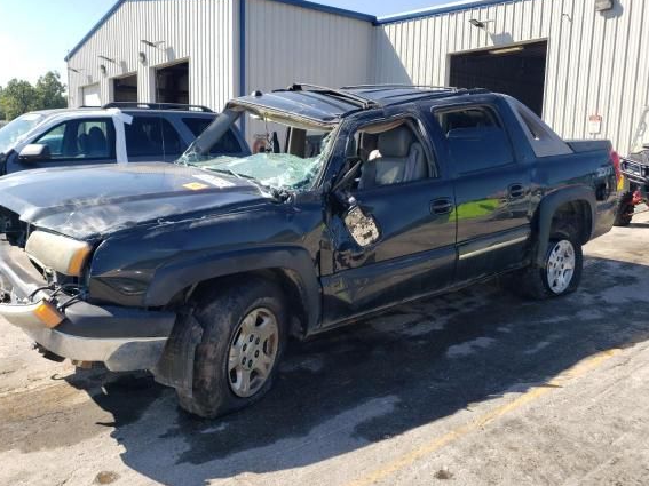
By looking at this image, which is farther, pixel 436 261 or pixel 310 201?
pixel 436 261

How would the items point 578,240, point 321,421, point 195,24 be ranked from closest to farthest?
point 321,421, point 578,240, point 195,24

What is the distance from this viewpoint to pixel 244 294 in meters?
3.40

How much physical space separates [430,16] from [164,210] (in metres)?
14.9

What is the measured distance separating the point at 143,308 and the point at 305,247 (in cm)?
102

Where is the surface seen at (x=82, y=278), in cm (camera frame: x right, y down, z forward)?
(-122, 18, 305)

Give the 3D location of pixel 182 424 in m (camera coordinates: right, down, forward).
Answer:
(-0.82, 1.05, 3.49)

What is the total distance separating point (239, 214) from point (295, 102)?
55.8 inches

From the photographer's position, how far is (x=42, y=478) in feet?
9.74

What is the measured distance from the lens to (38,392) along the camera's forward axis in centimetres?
392

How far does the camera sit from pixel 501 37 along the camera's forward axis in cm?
1478

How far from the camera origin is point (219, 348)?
3.30m

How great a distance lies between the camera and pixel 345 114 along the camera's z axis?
409cm

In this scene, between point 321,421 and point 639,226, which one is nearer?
point 321,421

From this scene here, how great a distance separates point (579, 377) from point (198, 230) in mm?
2761

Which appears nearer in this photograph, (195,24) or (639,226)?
(639,226)

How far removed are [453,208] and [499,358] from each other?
1.17 metres

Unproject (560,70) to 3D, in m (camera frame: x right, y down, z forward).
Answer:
(5.38, -3.94, 13.76)

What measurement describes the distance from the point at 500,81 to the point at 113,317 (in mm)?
21704

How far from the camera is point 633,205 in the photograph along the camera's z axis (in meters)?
10.2

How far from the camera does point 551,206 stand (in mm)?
5356

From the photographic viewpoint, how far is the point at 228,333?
10.9 feet

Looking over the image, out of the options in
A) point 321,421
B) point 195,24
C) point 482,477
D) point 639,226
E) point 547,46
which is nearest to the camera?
point 482,477
